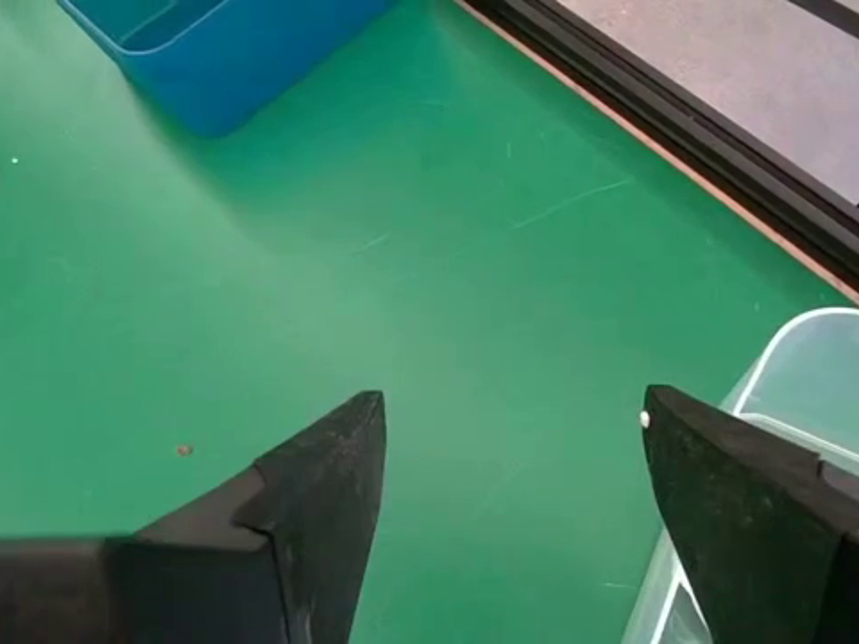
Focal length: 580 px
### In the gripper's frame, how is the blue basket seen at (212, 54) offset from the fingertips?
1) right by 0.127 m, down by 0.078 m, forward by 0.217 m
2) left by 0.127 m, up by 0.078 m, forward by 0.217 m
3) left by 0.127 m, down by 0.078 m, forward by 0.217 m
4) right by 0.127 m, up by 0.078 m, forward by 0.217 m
2

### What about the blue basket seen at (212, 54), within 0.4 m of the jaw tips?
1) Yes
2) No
1

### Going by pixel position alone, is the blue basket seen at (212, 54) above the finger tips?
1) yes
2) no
1

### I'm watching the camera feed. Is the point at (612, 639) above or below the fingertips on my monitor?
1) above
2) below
2

